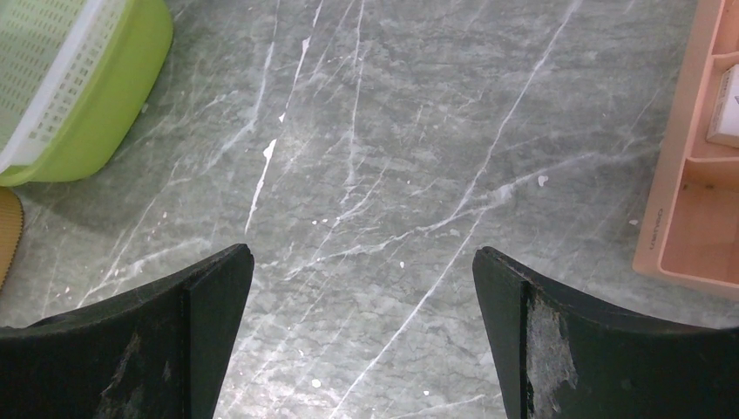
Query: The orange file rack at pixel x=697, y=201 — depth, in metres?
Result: 0.290 metres.
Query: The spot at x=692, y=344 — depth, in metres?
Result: 0.050 metres.
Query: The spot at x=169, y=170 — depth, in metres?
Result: 0.413 metres.
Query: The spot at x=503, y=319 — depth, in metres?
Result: 0.118 metres.
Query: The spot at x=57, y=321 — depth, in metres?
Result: 0.074 metres.
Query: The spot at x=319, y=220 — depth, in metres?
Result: 0.363 metres.
